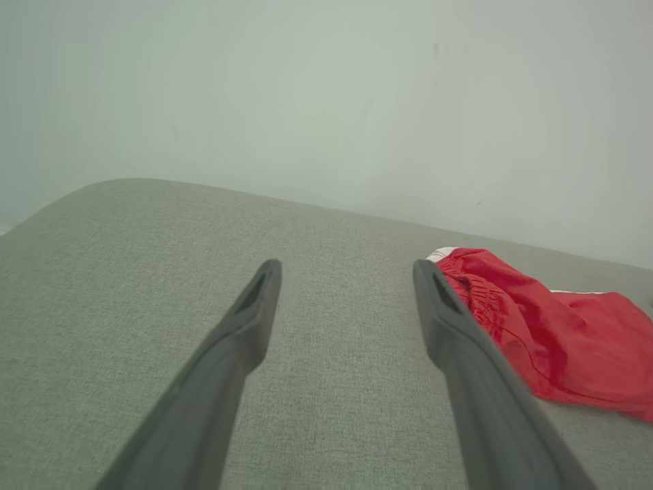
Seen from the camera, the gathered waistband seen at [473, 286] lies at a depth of 10.7 in.
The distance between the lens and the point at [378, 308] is 11.8 in.
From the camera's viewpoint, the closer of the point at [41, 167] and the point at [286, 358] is the point at [286, 358].
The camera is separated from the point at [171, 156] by 23.4 in.
